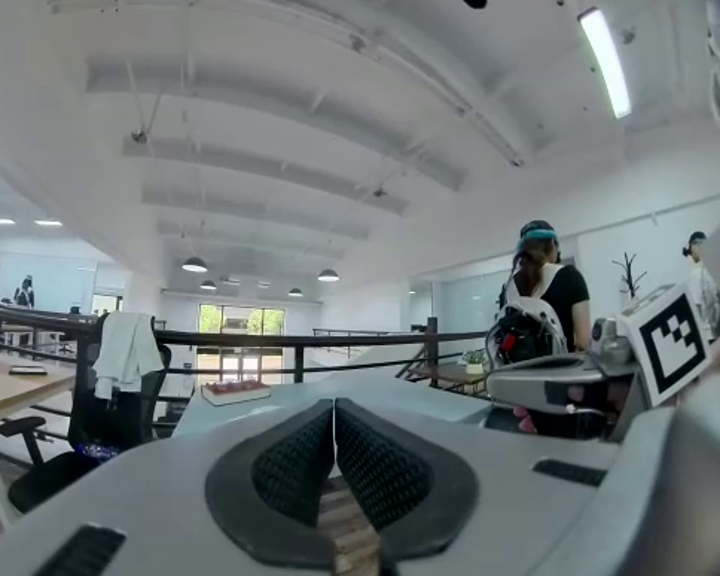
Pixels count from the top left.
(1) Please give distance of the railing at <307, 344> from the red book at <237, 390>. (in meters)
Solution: 0.641 m.
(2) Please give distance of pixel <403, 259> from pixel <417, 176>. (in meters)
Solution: 1.770 m.
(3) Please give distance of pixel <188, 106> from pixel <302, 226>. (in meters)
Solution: 3.322 m.
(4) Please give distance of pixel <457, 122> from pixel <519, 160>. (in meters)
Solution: 1.082 m.
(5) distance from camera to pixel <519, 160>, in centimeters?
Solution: 268.6 cm.
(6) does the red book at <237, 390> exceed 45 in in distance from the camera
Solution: No.
